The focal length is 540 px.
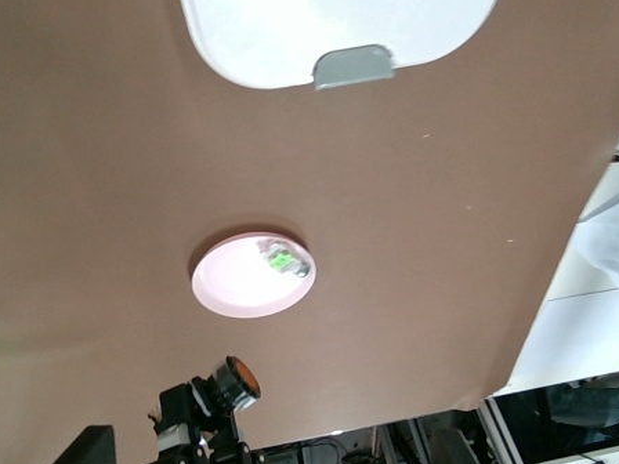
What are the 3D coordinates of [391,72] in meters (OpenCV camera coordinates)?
(0.066, -0.128, 0.435)

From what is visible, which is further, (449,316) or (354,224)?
(449,316)

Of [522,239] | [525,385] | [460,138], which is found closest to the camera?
[460,138]

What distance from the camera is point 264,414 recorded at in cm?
113.8

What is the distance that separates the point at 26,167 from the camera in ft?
2.01

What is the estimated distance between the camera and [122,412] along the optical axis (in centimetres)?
102.1

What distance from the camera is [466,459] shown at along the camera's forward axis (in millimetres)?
128

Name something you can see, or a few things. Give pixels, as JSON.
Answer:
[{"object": "switch", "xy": [235, 385]}]

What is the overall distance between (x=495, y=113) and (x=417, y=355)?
56.4 cm

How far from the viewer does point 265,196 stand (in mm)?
709

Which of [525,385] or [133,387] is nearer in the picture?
[133,387]

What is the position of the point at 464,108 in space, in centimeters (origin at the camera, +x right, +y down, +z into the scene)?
(19.2, -15.2, 66.8)

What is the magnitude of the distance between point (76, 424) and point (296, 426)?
0.47 meters

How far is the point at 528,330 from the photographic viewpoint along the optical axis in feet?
3.58

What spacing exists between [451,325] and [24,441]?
86.8 cm

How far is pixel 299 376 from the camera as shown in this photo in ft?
3.44

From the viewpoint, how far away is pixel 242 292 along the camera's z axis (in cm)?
82.0

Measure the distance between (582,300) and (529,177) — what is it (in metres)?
0.42
